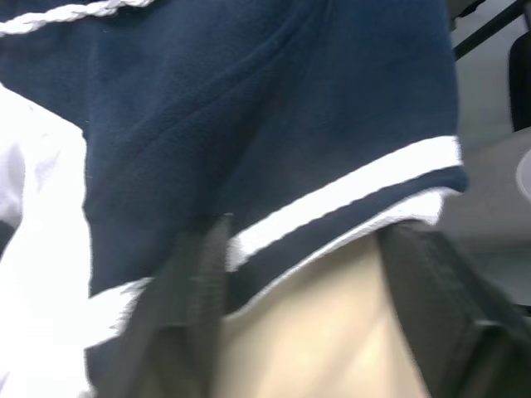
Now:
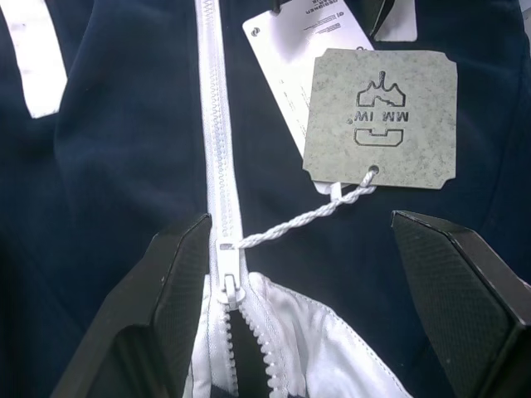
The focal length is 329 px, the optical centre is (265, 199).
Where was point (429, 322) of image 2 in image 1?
on the gripper
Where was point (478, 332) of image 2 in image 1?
on the gripper
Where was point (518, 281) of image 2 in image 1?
on the gripper
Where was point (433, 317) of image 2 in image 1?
on the gripper
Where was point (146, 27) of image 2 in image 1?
out of view
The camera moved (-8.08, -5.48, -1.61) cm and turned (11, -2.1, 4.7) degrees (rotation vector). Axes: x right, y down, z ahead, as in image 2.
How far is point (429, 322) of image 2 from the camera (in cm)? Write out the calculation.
In image 1: it moves with the camera, so can't triangulate
Depth: about 8.2 cm
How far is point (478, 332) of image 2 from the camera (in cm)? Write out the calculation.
In image 1: it moves with the camera, so can't triangulate
Depth: about 6.4 cm
